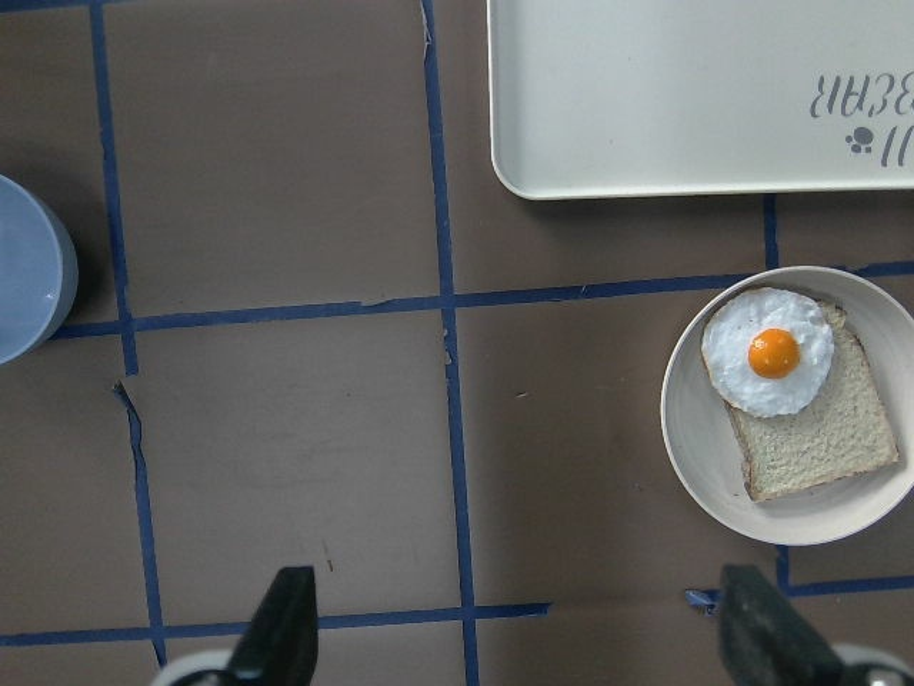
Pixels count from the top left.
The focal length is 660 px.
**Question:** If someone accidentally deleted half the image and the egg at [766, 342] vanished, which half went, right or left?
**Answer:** right

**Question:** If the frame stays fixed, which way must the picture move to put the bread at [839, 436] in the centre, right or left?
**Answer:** left

